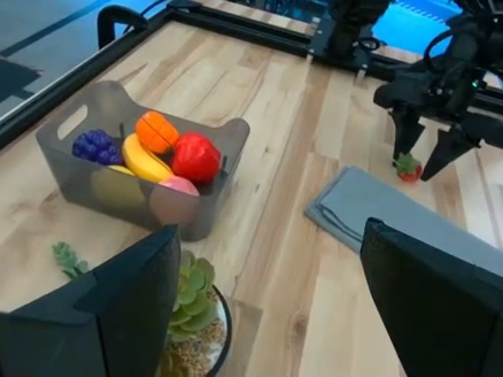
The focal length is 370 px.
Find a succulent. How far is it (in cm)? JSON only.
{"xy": [193, 312], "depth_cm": 26.6}
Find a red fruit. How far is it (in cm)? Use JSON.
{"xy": [196, 159], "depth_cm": 42.7}
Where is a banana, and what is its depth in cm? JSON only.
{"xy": [151, 169], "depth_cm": 41.9}
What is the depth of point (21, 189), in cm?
41.6
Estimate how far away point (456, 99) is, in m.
0.460
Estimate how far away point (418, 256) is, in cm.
7.9
